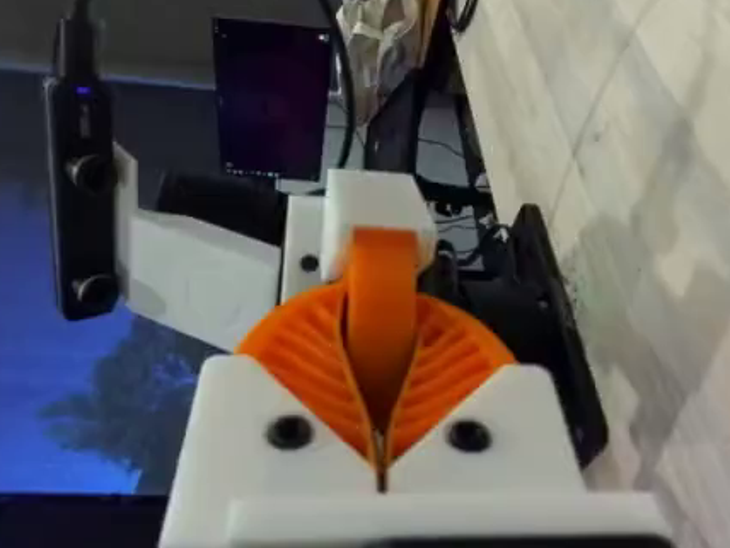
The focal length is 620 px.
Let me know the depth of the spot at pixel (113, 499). The depth is 67.0 inches.
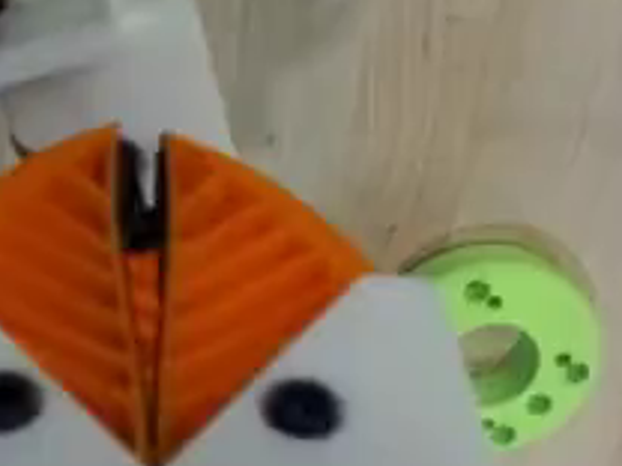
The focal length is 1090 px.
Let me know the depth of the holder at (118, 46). The depth is 7.4 inches.
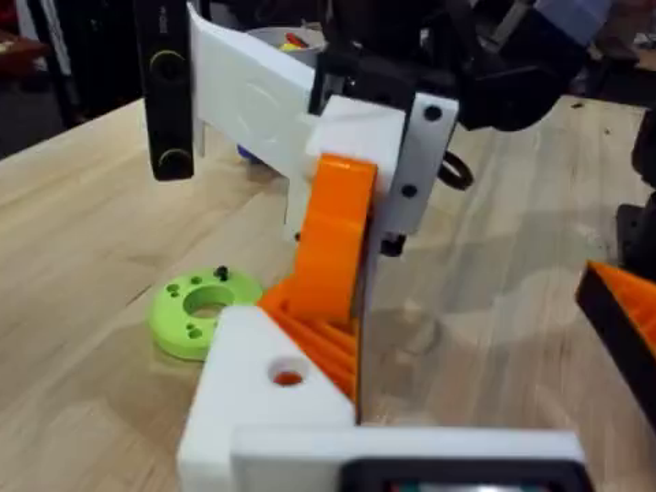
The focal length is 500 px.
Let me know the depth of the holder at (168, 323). The depth is 14.7 inches.
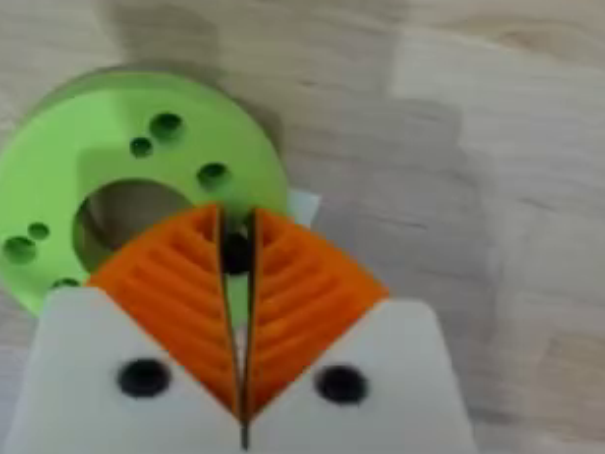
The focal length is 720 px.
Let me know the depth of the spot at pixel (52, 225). The depth is 7.7 inches.
